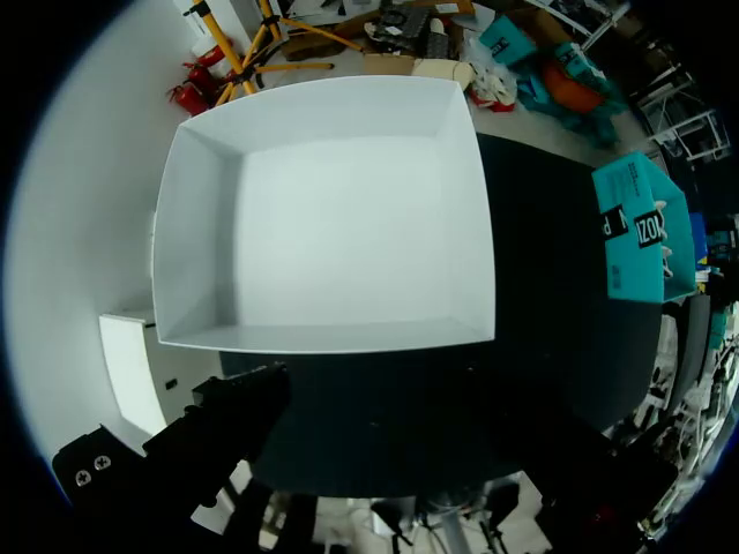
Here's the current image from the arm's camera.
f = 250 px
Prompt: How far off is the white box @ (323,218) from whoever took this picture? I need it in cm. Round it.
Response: That's 34 centimetres.

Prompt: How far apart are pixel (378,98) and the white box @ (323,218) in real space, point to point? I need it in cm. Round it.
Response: Straight line: 19 centimetres.

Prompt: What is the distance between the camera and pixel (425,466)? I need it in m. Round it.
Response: About 0.35 metres from the camera.

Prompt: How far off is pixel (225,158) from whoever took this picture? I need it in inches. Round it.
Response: It's 13 inches away.

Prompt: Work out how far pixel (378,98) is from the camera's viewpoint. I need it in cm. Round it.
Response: Roughly 24 centimetres.

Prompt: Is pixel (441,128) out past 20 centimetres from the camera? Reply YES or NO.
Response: YES

